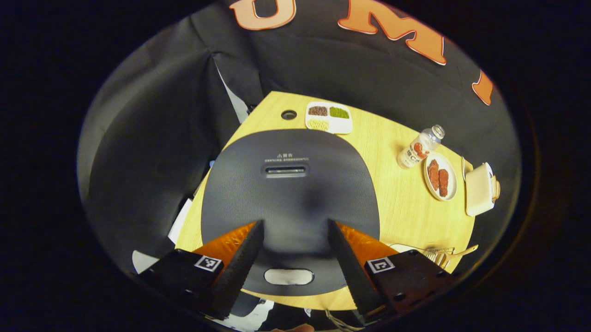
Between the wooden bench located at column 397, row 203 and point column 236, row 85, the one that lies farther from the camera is point column 236, row 85.
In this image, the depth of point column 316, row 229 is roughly seventeen centimetres.
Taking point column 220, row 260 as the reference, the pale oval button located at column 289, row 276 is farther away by six centimetres.
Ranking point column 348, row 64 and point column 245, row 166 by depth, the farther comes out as point column 348, row 64.
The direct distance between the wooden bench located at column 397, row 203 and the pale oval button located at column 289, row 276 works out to thirty-five centimetres.
